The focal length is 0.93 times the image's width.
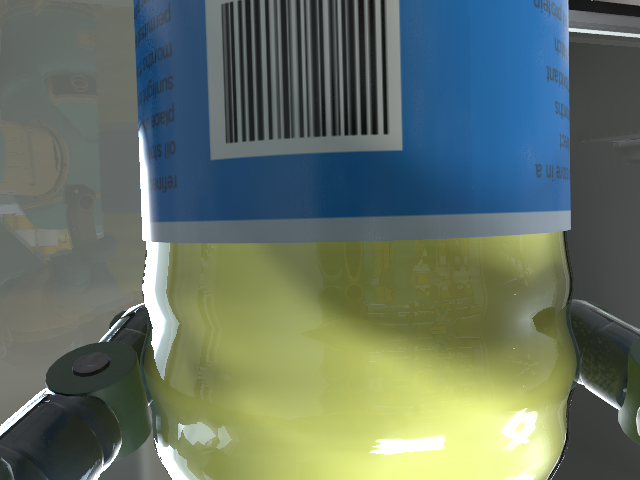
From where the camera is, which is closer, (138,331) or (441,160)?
(441,160)

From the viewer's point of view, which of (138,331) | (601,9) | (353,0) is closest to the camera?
(353,0)

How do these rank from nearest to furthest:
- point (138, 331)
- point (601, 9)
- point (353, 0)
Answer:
point (353, 0) < point (138, 331) < point (601, 9)

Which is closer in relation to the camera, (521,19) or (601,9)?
(521,19)

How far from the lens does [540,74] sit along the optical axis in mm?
64

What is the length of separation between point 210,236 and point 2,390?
1871 millimetres

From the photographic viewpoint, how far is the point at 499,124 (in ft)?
0.198

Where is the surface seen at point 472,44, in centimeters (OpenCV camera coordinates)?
(1.5, -1.9, 5.9)

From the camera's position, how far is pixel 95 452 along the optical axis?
0.069 meters

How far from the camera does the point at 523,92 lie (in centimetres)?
6.2

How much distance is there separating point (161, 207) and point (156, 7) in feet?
0.073

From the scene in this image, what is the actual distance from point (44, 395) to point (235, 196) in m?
0.036

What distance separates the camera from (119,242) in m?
1.754

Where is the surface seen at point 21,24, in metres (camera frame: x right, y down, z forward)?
(-0.811, -0.586, 1.630)

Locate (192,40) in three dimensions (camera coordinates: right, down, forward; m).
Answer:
(-0.013, -0.021, 0.062)

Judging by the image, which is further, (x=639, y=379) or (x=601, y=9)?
(x=601, y=9)

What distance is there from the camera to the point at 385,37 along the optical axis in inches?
2.23

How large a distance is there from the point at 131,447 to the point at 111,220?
176.5 centimetres

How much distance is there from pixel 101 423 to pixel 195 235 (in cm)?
2.7

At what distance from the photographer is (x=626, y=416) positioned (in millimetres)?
74

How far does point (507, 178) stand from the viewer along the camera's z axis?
6.1 cm

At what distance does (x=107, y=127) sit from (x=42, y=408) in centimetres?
178.6

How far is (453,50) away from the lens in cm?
5.8
